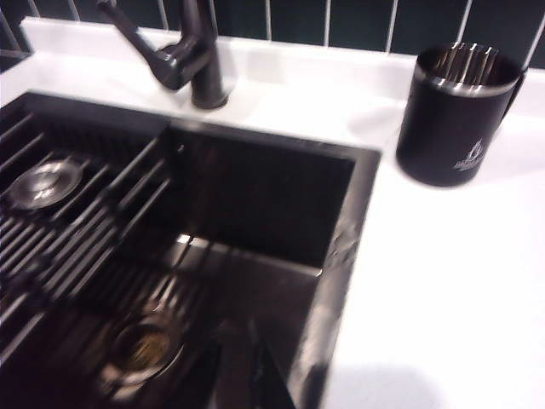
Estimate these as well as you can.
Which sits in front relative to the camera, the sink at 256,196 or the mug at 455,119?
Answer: the mug
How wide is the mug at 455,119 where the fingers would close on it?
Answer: 8.3cm
